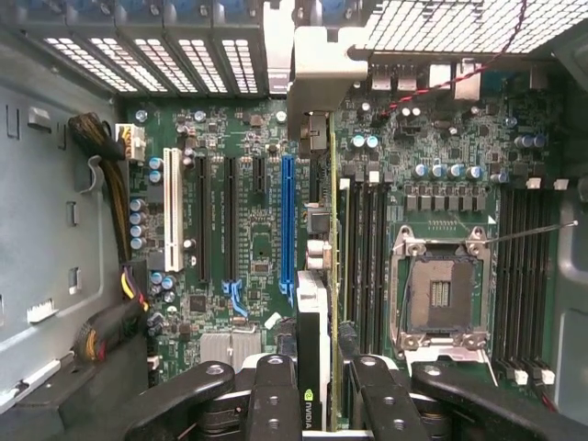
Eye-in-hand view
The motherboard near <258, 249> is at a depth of 0.268 meters.
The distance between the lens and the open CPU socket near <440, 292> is 0.273 meters.
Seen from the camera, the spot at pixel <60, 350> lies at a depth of 0.191 meters.
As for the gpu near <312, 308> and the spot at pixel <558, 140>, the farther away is the spot at pixel <558, 140>.
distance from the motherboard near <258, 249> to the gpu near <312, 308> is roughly 0.142 meters
